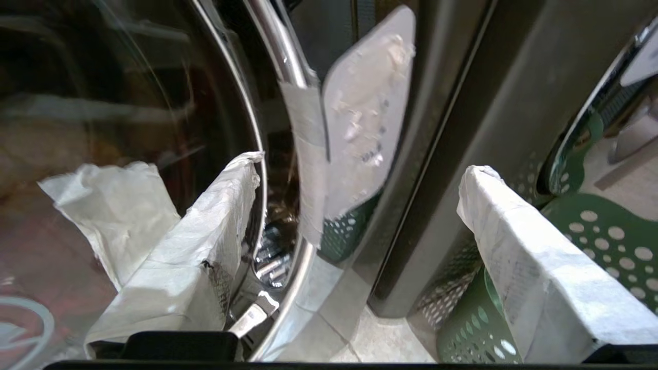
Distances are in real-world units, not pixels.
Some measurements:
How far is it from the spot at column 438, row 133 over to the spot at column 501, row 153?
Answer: 3.0 in
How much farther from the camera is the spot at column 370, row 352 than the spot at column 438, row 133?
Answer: 13.7 in
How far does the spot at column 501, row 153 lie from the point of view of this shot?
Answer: 12.0 in
